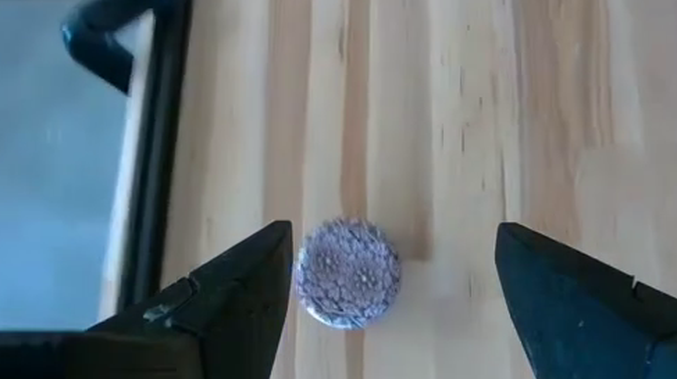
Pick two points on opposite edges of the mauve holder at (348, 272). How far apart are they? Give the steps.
True size ≈ 6.1 cm
Opposite edges: (335, 328), (360, 221)
Size in the image = √((360 − 335)² + (328 − 221)²) = 110 px
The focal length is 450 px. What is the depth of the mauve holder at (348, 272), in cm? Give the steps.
Distance = focal length × true size / size in the image = 450 × 6.1 / 110 = 25.0 cm
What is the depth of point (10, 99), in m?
1.411
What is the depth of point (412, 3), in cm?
33.4
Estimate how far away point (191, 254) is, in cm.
30.9
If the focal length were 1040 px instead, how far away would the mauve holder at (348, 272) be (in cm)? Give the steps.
Distance = focal length × true size / size in the image = 1040 × 6.1 / 110 = 57.7 cm
